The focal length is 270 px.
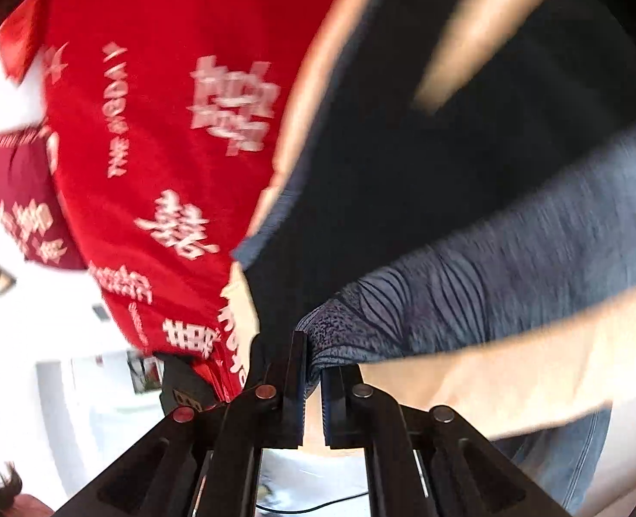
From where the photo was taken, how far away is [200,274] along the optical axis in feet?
2.22

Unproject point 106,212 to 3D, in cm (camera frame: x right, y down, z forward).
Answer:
(-51.7, -12.1, 49.1)

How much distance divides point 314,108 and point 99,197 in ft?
1.75

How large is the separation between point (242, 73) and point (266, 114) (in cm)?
8.1

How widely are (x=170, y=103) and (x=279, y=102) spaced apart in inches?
7.49

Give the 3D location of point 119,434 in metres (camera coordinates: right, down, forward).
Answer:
(-2.461, 2.166, 2.020)

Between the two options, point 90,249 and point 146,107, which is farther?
point 90,249

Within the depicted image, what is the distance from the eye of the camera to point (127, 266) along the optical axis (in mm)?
654

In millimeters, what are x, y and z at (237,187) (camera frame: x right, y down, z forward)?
(-151, -136, 472)

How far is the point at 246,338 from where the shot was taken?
0.60 meters

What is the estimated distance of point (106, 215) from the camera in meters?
0.50

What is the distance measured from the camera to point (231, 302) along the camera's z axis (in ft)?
2.33

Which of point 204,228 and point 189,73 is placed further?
point 204,228

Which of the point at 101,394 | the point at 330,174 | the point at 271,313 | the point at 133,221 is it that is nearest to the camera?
the point at 330,174

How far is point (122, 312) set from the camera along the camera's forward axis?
0.93 metres

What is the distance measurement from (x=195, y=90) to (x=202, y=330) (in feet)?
3.33

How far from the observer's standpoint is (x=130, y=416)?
7.110 feet

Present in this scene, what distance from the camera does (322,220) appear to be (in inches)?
11.52

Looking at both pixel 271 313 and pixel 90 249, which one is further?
pixel 90 249

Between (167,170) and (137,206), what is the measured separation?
144mm

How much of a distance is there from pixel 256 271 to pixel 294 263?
0.420ft

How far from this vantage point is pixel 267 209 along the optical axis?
0.46 meters

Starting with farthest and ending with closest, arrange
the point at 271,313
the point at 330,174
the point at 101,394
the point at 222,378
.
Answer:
1. the point at 101,394
2. the point at 222,378
3. the point at 271,313
4. the point at 330,174
